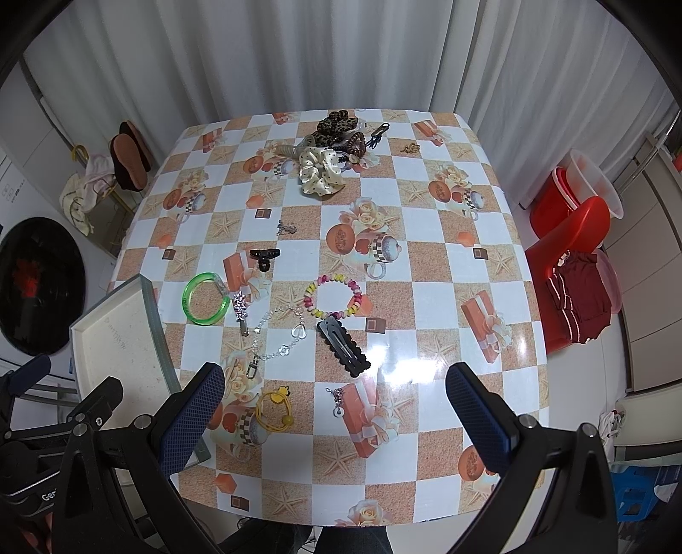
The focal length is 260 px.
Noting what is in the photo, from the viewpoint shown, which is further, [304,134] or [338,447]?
[304,134]

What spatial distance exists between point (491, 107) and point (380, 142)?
537mm

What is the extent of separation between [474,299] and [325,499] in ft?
1.085

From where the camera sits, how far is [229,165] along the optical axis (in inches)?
17.72

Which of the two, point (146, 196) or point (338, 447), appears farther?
point (146, 196)

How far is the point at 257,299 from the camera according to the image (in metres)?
0.345

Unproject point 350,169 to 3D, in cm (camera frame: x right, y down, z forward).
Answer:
(2.9, -21.6, 43.1)

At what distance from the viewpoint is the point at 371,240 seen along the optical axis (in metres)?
0.373

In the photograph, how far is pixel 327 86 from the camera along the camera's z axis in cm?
58.1

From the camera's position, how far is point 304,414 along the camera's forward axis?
0.945ft

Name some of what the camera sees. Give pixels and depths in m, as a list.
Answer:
- tabletop [426, 272]: 0.352 m

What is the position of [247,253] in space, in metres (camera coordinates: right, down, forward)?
(-0.129, -0.056, 0.372)

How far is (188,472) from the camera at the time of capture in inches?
9.94

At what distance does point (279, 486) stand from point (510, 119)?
1116mm

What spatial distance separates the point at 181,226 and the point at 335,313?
0.313 metres

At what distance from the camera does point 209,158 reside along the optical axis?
464 millimetres

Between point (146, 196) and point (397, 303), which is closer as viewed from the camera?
point (397, 303)

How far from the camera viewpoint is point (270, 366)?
31.1cm
